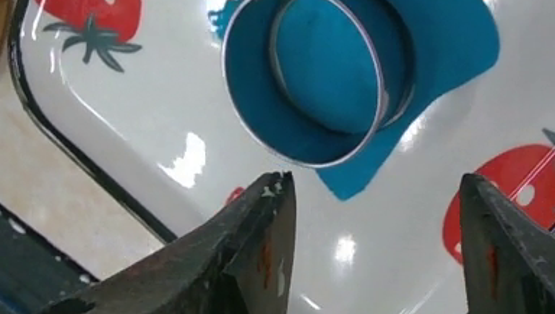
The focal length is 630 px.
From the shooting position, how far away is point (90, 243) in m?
0.401

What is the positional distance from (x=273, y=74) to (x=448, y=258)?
11.1 cm

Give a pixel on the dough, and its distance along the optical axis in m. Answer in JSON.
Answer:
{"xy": [435, 28], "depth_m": 0.235}

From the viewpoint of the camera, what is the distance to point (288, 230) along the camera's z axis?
0.152 m

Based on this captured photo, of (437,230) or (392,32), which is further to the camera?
(437,230)

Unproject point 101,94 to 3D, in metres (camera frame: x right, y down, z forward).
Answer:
(-0.089, -0.034, 0.346)

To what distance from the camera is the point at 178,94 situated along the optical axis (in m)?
0.318

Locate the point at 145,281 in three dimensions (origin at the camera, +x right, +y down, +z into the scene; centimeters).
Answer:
(-1.7, 1.6, 9.0)

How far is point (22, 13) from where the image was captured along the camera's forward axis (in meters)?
0.350

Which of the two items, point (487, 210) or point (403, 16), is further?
point (403, 16)

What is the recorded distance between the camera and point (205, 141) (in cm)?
31.9

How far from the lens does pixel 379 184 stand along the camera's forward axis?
0.275 metres

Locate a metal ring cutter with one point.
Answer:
[243, 77]

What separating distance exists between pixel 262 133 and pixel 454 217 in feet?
0.289

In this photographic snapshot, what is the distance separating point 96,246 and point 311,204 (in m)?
0.160

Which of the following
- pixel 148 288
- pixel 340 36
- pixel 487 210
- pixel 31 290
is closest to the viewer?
pixel 148 288

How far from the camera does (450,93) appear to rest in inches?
9.52

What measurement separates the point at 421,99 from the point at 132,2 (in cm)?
15.2

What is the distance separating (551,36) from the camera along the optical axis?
0.697 ft
